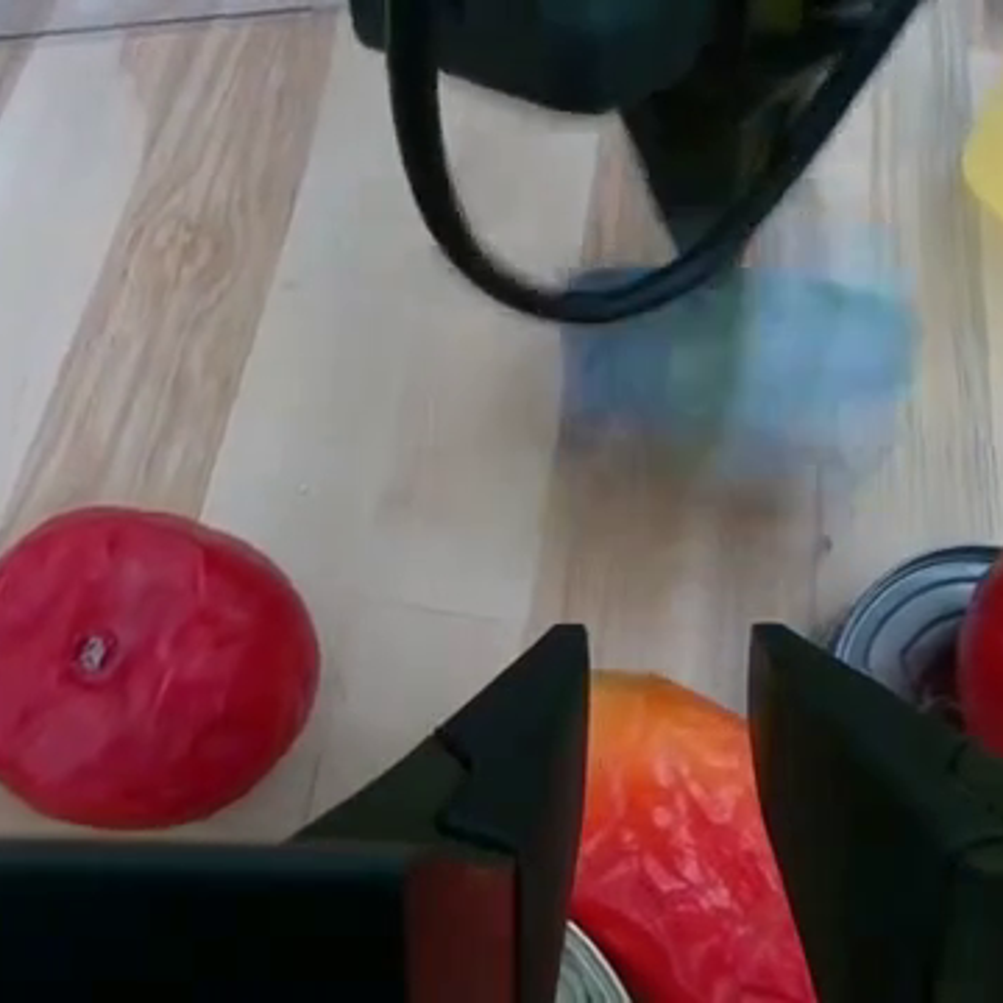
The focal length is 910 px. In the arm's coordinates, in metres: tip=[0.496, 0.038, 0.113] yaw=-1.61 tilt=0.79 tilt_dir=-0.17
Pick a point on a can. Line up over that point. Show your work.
Can: pixel (895, 639)
Spot straight below the gripper: (560, 789)
Error right in the image ≈ 0.076 m
Error up in the image ≈ 0.033 m
Image right, in the arm's axes = (cos(yaw), sin(yaw)) = (cos(-1.61), sin(-1.61)) = (-0.039, -0.999)
Image up, in the arm's axes = (-sin(yaw), cos(yaw)) = (0.999, -0.039)
Move = error right × image right + error up × image up = 0.076 × (-0.039, -0.999) + 0.033 × (0.999, -0.039) = (0.030, -0.077) m
New position = tip + move = (0.496, 0.038) + (0.030, -0.077) = (0.526, -0.039) m
Distance to move = √(0.030² + (-0.077)²) = 0.083 m
Lined up already (within 0.02 m)? 0.083 ≥ 0.02, so no
